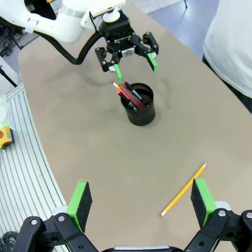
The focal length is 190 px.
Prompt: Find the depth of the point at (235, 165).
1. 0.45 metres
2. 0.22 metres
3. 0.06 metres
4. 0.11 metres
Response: 1

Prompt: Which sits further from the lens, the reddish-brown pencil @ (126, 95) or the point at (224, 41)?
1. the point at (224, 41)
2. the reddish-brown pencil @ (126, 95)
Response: 1

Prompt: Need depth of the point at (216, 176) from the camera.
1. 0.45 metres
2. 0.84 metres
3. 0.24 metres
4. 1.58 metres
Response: 1

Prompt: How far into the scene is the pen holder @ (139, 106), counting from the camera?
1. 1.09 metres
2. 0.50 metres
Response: 2

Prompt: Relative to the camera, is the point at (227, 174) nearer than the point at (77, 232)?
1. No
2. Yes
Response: 1

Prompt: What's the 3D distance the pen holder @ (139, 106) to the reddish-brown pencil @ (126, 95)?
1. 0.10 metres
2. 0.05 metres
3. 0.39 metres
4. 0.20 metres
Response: 2

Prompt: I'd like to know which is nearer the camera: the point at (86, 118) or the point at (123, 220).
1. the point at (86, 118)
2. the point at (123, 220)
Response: 2

